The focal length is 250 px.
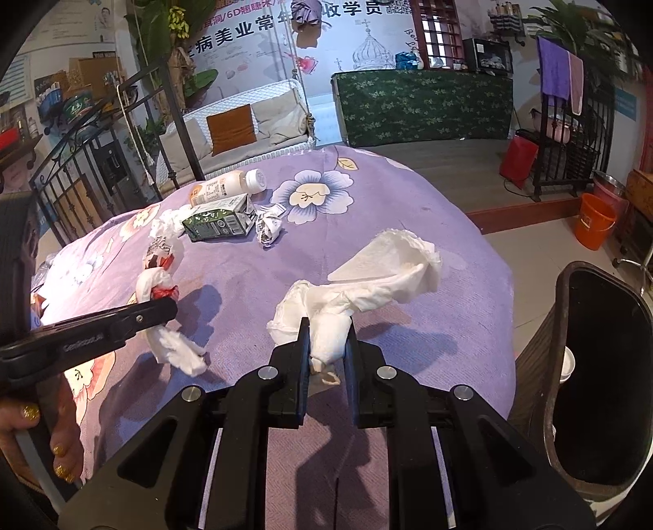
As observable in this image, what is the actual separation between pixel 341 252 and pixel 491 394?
195 mm

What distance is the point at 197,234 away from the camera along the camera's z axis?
0.351m

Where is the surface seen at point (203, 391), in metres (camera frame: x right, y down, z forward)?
(-0.039, 0.040, 0.065)

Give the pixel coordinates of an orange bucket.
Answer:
(594, 220)

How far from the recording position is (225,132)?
1640 mm

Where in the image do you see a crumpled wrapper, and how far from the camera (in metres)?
[268, 226], 0.322 metres

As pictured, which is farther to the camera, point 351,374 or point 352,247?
point 352,247

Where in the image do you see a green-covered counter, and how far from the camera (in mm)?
[420, 106], 1890 mm

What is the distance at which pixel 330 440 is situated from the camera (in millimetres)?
124

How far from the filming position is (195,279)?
0.939ft

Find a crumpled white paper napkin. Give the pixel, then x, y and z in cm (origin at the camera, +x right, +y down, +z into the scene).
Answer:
(367, 277), at (1.9, 0.6, 12.1)

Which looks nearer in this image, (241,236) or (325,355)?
(325,355)

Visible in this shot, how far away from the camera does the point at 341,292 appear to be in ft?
0.379

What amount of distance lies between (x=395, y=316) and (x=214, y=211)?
0.914 ft

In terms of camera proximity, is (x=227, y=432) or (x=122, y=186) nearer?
(x=227, y=432)

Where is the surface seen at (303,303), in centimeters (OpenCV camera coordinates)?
(-1.2, 1.9, 12.2)

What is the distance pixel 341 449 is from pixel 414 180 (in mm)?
344

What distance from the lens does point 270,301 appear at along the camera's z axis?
228 mm

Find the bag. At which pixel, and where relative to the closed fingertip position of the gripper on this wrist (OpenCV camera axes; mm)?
(161, 261), offset (-132, -39, 37)

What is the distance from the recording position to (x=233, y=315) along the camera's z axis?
22.3 centimetres

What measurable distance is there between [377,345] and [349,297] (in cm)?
7.3

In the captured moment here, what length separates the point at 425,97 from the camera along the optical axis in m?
1.834

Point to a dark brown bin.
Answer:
(600, 367)
